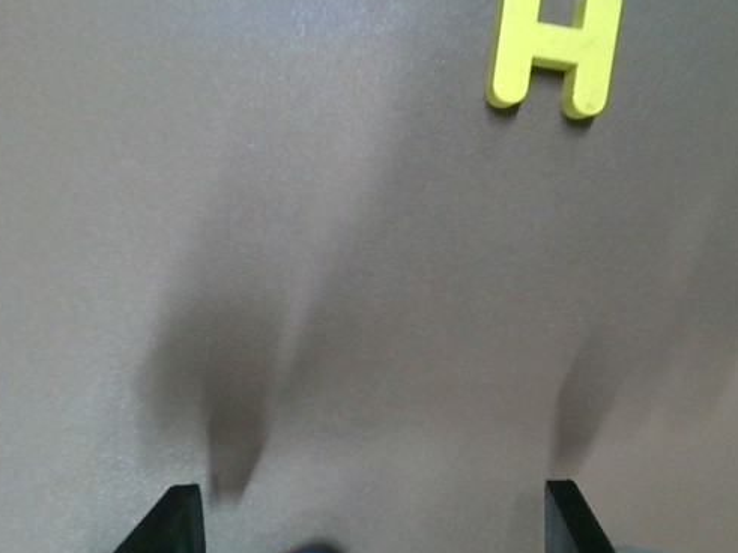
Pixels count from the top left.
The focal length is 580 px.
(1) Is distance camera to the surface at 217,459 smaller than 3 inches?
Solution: No
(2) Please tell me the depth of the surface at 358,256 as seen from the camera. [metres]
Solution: 0.153 metres
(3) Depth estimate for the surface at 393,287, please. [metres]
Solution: 0.154 metres
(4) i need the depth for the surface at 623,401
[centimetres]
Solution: 15.9 centimetres
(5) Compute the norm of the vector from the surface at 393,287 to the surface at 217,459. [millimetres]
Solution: 67 millimetres
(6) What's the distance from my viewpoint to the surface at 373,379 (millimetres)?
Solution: 158 millimetres
